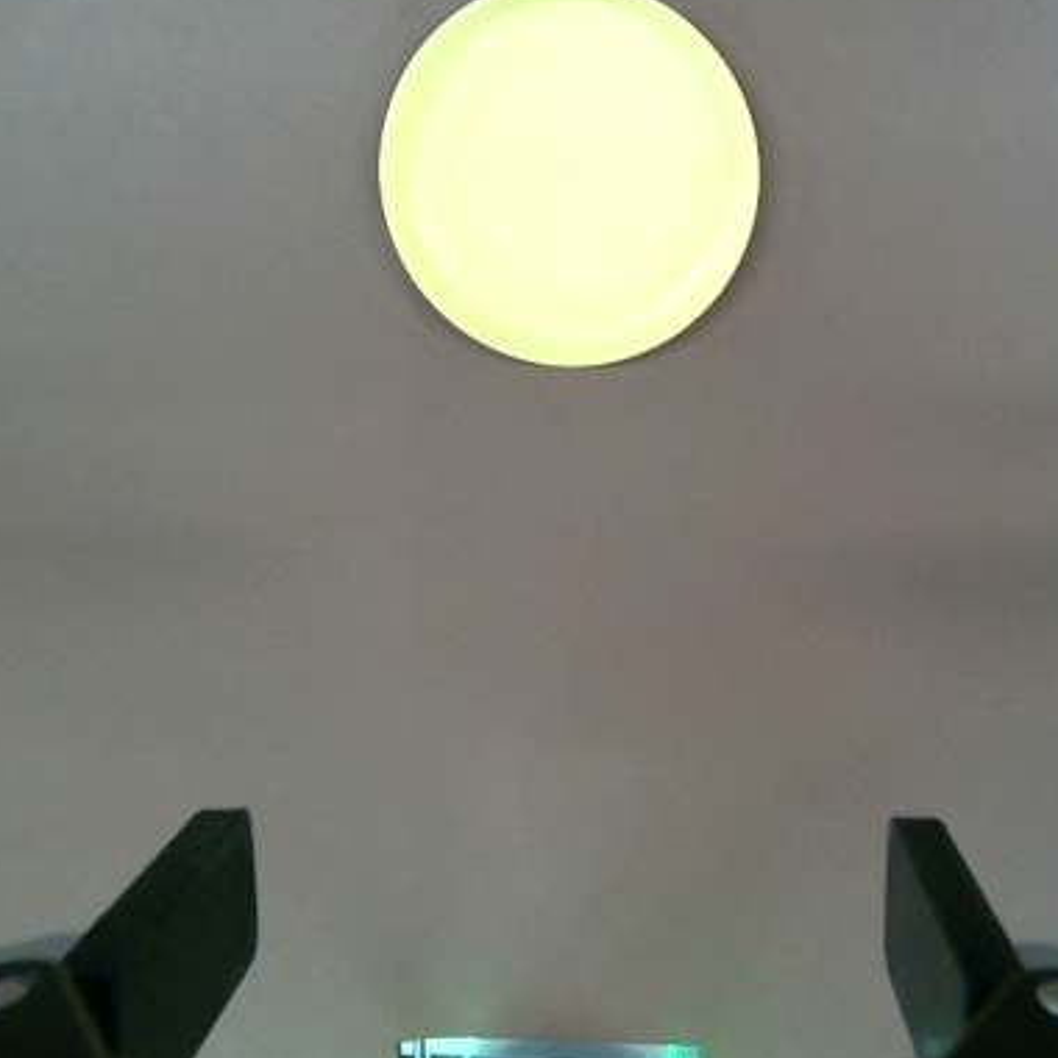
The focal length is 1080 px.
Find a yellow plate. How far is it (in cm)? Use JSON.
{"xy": [569, 143], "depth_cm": 53.7}
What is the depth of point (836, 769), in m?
0.64
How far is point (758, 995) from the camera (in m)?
0.68
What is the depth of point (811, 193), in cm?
54.8
